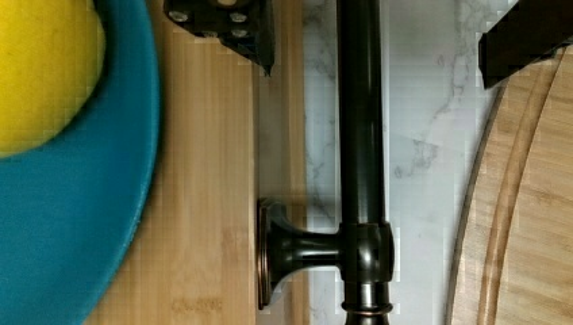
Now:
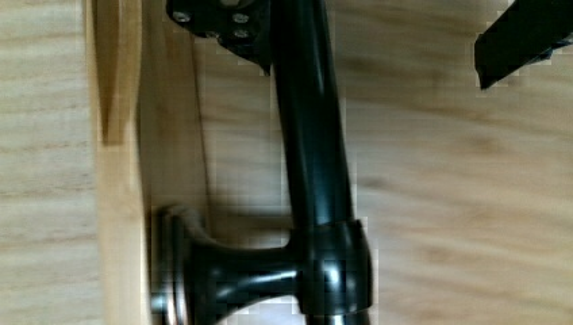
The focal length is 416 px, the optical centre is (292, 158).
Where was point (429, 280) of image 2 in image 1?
out of view
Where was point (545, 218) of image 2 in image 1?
out of view
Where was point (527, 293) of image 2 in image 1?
out of view
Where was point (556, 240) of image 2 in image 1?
out of view
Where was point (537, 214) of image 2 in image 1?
out of view
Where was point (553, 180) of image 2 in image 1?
out of view
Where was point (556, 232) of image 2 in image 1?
out of view
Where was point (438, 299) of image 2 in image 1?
out of view
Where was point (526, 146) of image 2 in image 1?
out of view
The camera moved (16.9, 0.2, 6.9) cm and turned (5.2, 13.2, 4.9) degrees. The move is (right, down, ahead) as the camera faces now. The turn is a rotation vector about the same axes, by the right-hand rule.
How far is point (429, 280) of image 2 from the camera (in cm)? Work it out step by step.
Same point in image 1: out of view, so can't triangulate
Depth ≈ 20.9 cm
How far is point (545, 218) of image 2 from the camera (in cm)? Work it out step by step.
Same point in image 1: out of view, so can't triangulate
Depth ≈ 21.5 cm
